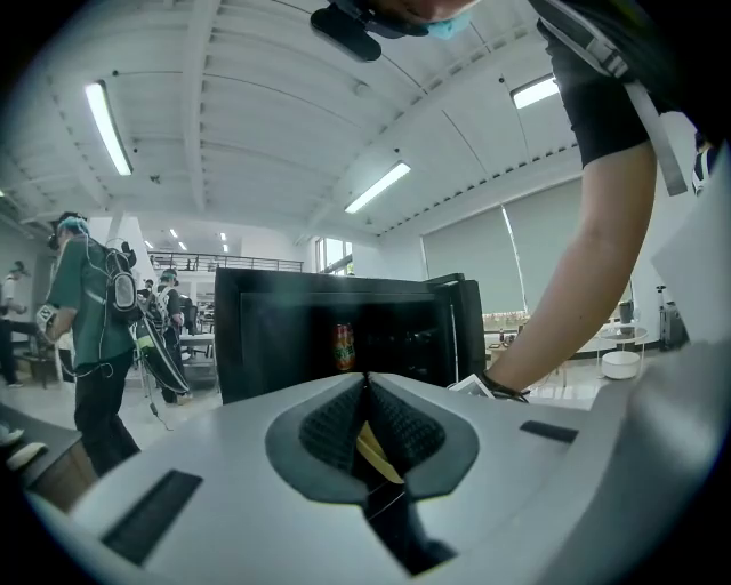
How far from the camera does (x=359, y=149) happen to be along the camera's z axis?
190.4 centimetres

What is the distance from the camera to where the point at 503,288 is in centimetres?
272.9

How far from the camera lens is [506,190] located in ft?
7.60

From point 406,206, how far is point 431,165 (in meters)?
1.15

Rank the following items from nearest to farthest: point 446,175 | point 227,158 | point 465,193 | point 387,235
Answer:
1. point 227,158
2. point 446,175
3. point 465,193
4. point 387,235

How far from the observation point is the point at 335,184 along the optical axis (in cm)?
253.0

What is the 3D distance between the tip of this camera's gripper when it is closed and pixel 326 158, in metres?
2.67

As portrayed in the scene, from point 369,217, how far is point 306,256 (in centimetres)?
321.6

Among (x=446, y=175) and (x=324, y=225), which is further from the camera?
(x=324, y=225)

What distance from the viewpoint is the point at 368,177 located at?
2.45 metres

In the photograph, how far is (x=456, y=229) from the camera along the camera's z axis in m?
3.27

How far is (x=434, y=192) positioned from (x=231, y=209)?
3.79m

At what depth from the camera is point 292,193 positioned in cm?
260.6

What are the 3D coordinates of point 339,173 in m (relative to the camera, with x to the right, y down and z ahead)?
(-0.382, -1.749, 2.305)

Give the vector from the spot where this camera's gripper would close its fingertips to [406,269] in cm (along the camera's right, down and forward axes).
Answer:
(98.6, -54.5, 402.0)

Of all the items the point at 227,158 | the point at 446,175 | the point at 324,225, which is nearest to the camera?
the point at 227,158

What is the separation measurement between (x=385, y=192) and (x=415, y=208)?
90.9cm

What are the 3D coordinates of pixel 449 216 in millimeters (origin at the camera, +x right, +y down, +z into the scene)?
(1738, -1504, 3216)

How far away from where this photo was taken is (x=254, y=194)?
94.57 inches

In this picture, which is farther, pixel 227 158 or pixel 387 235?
pixel 387 235

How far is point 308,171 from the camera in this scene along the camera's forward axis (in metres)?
2.19

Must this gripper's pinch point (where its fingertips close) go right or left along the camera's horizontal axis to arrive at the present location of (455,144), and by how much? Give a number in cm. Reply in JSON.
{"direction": "right", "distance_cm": 121.4}

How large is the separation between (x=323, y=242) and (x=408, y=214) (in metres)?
3.33

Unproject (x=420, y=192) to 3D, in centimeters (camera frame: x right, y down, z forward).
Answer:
(103.4, -180.1, 289.4)

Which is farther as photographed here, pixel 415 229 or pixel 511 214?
pixel 415 229

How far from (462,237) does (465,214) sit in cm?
46.9
